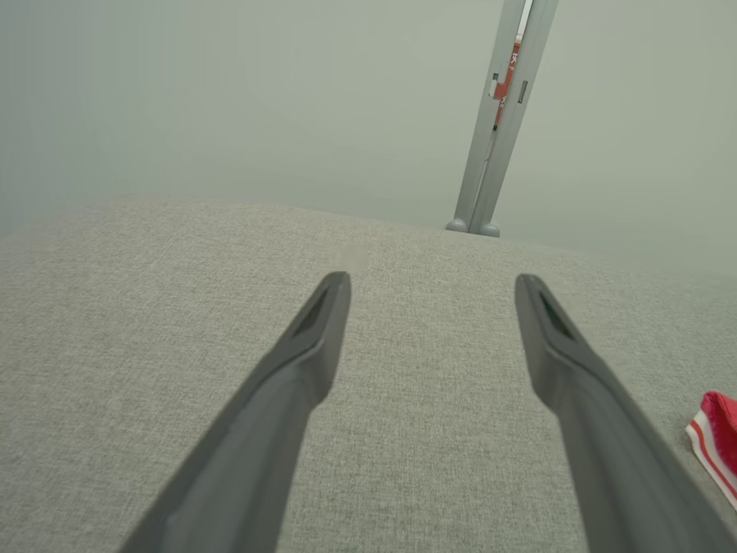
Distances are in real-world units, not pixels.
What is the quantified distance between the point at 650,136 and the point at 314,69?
583 millimetres

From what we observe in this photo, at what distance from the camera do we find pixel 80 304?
0.919 feet

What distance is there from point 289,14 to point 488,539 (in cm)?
67.5

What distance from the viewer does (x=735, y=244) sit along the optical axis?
2.365 feet

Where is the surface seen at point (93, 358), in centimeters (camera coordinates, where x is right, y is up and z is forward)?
(-15.4, -4.6, 24.3)

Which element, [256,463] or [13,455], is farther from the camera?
[13,455]

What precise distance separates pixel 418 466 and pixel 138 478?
12.7cm

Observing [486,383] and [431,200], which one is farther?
[431,200]

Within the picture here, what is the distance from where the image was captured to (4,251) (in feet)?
1.116

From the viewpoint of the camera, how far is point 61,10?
0.613m

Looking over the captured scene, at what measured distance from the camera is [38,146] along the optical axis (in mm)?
734

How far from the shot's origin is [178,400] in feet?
0.731

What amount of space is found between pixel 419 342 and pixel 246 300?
12.4 centimetres

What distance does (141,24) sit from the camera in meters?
0.615

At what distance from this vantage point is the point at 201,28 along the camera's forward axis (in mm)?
609

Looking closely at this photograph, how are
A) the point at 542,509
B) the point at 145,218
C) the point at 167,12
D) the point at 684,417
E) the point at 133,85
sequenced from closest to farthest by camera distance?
the point at 542,509 < the point at 684,417 < the point at 145,218 < the point at 167,12 < the point at 133,85

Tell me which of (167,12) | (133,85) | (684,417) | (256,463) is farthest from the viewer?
(133,85)

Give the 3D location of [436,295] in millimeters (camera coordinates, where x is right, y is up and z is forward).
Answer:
(55, -15, 311)

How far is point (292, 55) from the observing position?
2.025 feet

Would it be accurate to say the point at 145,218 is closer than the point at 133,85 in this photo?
Yes

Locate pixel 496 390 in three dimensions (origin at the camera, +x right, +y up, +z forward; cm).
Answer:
(7.9, -6.9, 23.6)

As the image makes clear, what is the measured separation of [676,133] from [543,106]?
0.826ft

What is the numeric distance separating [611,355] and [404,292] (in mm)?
158
